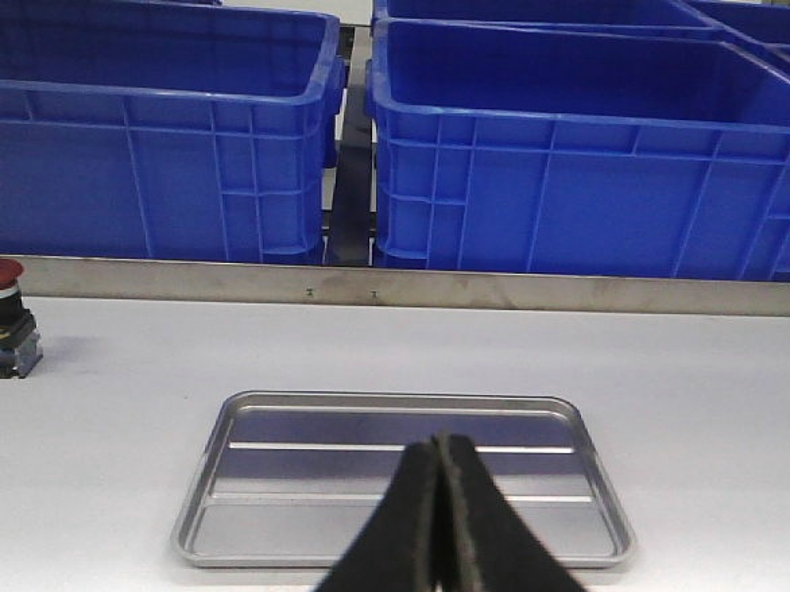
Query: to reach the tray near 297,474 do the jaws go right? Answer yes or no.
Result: no
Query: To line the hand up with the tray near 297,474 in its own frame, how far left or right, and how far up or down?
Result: left: 8.1 cm, down: 15.7 cm
